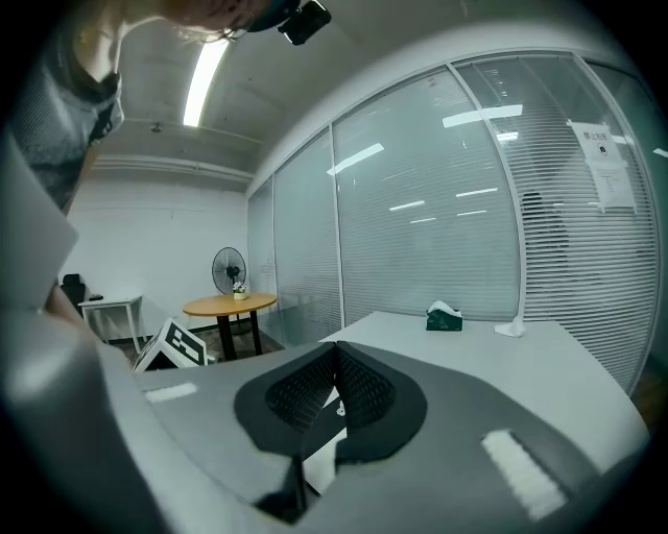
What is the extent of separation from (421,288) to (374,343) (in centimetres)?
43.4

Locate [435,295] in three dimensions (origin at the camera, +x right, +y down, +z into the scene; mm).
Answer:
(526, 165, 750)

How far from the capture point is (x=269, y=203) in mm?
1974

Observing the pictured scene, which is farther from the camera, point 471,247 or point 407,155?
point 407,155

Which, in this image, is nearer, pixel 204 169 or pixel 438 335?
pixel 438 335

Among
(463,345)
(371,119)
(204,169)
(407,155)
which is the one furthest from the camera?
(204,169)

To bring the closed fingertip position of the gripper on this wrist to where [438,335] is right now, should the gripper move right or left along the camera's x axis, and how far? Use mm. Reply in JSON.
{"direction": "right", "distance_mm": 424}

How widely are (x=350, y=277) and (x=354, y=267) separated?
85mm

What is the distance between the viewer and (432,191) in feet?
2.381

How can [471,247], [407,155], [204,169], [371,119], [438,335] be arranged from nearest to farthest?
1. [438,335]
2. [471,247]
3. [407,155]
4. [371,119]
5. [204,169]

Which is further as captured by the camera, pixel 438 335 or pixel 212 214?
pixel 212 214

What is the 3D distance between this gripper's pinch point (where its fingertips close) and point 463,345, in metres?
0.604

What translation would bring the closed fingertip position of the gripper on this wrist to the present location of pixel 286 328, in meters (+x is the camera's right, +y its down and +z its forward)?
(-0.610, 0.728, 1.710)

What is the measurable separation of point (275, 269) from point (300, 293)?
583mm

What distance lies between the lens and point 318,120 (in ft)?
4.153

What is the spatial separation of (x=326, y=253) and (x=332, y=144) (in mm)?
957

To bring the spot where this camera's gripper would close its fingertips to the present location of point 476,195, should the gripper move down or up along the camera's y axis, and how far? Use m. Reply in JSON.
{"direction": "up", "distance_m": 0.390}

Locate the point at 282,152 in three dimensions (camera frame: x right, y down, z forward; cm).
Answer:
(-70.3, -145.2, 173.1)

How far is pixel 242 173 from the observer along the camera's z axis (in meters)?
2.307

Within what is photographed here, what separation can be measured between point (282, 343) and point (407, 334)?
1.853m

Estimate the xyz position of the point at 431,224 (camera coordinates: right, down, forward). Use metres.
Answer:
(0.502, -0.212, 0.749)

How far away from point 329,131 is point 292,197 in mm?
751

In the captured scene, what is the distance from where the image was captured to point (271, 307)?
2.055 m

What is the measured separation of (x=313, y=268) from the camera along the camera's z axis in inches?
54.85

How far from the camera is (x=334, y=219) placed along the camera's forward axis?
3.942ft

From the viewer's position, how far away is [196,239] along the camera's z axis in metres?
2.117

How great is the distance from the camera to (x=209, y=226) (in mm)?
2256
